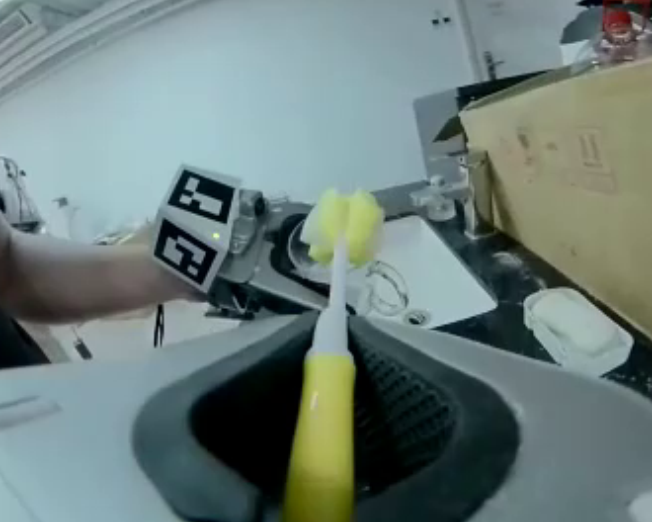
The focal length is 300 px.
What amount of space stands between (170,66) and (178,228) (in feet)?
9.227

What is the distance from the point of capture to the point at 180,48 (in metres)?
2.030

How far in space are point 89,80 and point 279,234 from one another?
3372 millimetres

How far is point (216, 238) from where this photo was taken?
0.223 metres

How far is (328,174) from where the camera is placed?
2530 millimetres

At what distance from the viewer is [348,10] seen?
188.5 centimetres

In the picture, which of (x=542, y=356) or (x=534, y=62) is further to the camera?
(x=534, y=62)

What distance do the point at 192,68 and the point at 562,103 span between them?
2803 millimetres

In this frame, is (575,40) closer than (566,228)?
No

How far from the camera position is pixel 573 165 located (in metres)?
0.251

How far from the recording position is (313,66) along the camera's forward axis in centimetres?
210.9

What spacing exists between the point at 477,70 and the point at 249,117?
6.806 feet

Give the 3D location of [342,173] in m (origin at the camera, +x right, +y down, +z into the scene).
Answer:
(0.146, -0.759, 2.519)

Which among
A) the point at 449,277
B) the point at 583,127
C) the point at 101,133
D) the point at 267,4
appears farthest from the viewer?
the point at 101,133

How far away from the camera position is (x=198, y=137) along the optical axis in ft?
7.883

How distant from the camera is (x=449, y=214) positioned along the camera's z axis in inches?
25.80

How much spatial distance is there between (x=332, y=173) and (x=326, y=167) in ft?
0.245

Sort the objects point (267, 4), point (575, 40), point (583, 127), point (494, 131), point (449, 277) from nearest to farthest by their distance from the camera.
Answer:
point (583, 127), point (494, 131), point (449, 277), point (575, 40), point (267, 4)

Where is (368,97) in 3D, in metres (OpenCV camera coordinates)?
(0.360, -1.349, 2.222)

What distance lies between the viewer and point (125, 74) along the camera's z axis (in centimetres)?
212.2

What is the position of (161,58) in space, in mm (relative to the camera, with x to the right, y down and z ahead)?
(-1534, -1717, 2067)

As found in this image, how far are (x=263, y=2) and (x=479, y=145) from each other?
249.7 cm
